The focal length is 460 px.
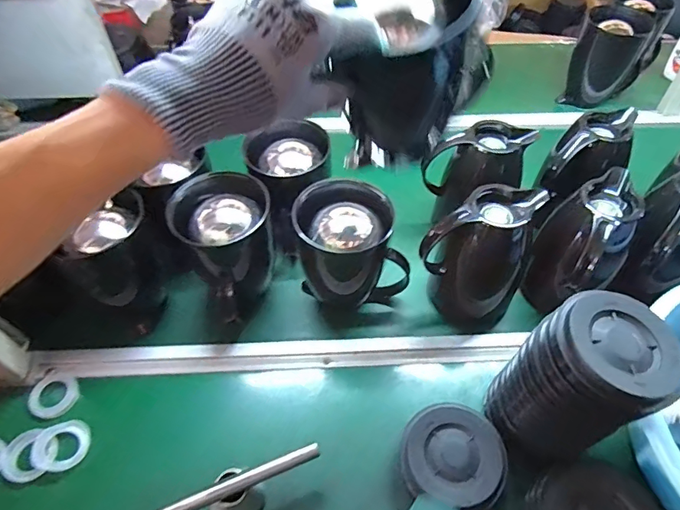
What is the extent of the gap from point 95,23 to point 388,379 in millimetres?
965

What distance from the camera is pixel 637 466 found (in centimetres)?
54.7

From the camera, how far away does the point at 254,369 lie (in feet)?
2.124

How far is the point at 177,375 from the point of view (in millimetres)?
639

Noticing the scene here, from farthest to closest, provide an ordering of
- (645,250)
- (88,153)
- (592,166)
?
(592,166) > (645,250) > (88,153)

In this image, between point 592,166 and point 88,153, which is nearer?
point 88,153

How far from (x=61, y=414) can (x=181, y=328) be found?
179 millimetres

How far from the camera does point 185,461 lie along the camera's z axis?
0.586 metres

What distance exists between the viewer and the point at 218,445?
596 mm

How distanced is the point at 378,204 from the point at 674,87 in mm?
828

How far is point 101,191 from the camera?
0.884 feet

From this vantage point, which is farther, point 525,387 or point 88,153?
point 525,387

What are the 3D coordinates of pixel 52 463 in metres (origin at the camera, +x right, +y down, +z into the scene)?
(-0.349, 0.253, 0.570)

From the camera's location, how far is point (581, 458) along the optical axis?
51.1 cm

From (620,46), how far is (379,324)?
77.3 centimetres

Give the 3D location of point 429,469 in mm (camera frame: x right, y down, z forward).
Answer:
(103, 246, 525)

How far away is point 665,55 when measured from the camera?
3.748ft

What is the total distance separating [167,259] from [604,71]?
3.129 feet

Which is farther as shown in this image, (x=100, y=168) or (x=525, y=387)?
(x=525, y=387)

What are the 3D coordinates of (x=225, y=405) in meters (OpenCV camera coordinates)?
(-0.155, 0.204, 0.625)

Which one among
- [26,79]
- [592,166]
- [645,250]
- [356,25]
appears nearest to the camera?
[356,25]

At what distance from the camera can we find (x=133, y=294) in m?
0.665

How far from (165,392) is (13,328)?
8.30 inches
